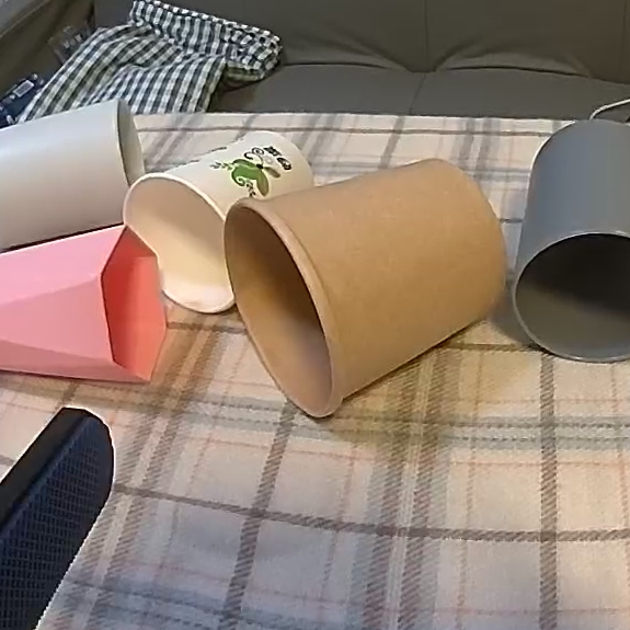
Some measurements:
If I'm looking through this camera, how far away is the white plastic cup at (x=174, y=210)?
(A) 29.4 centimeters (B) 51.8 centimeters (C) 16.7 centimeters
(A) 29.4 centimeters
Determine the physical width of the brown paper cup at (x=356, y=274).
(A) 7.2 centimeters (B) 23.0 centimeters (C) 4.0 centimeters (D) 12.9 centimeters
(A) 7.2 centimeters
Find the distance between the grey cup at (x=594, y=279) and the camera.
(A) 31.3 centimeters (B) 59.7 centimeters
(A) 31.3 centimeters
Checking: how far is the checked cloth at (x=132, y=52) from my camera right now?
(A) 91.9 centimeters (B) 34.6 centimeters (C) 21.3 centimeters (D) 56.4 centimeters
(A) 91.9 centimeters
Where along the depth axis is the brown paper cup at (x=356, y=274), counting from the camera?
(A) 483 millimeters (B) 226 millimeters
(B) 226 millimeters
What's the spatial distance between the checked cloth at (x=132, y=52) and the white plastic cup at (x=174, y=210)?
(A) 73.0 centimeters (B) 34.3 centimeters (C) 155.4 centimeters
(A) 73.0 centimeters
